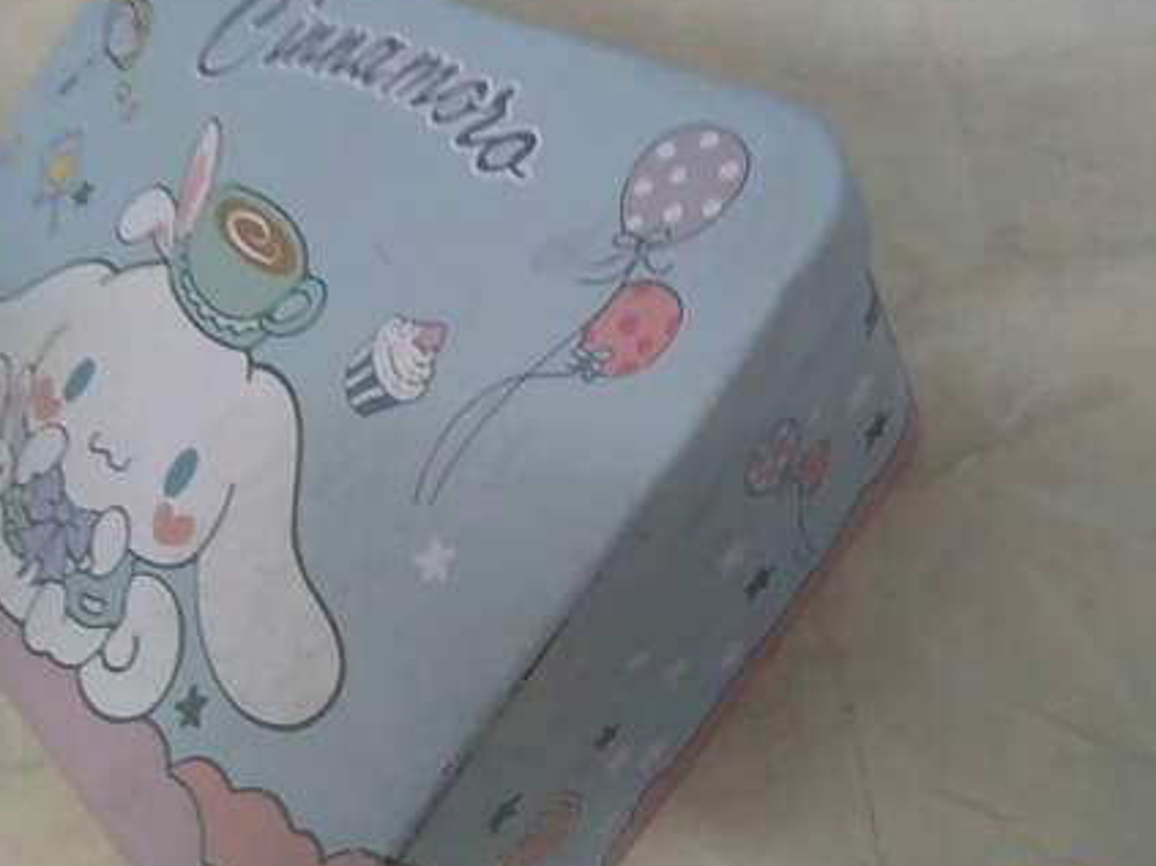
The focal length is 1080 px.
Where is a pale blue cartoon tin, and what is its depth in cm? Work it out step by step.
Location: (378, 402)
Opposite edges: (90, 807), (618, 56)
Span in the image = sqrt((618 - 90)^2 + (807 - 56)^2) = 918 px
True span: about 12.7 cm
Distance = focal length * true span / span in the image = 1080 * 12.7 / 918 = 14.9 cm
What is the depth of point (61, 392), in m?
0.185
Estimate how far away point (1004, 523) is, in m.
0.172
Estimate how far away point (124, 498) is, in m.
0.168
